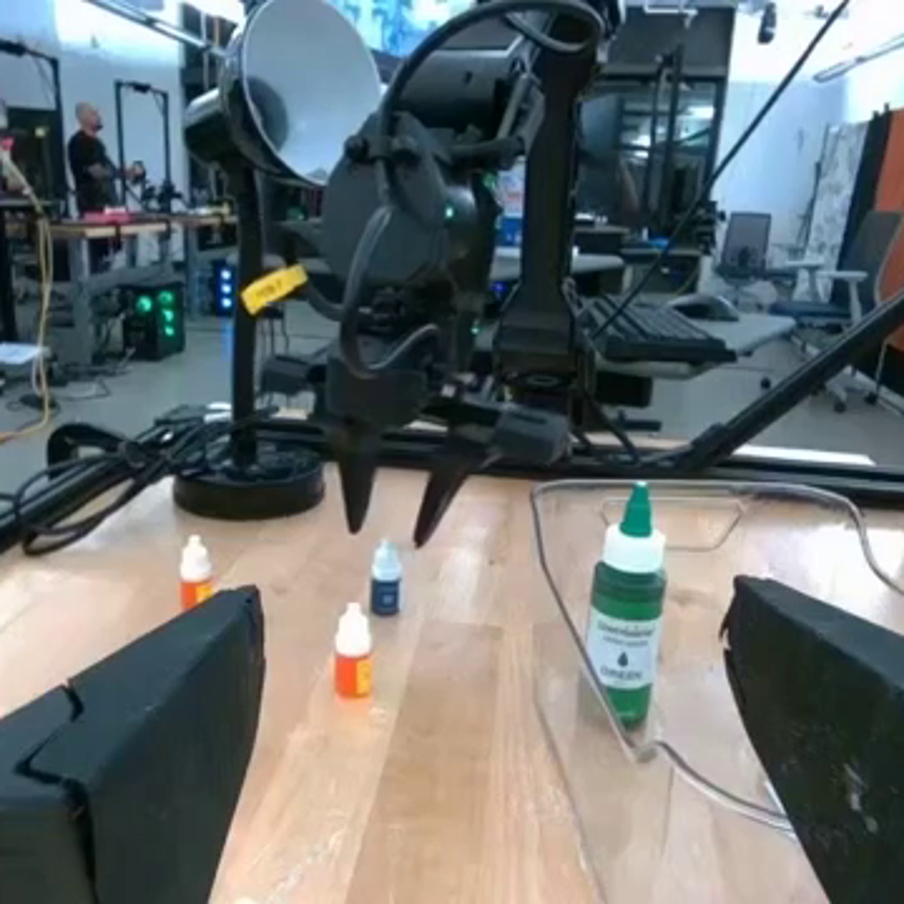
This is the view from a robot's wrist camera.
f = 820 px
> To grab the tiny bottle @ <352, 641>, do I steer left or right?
Left.
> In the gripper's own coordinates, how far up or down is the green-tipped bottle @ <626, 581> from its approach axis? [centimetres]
13.1 cm down.
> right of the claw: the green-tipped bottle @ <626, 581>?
Yes.
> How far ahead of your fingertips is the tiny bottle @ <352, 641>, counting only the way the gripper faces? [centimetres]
Around 27.4 cm.
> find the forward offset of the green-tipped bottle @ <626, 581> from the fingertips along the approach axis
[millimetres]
Around 248 mm.
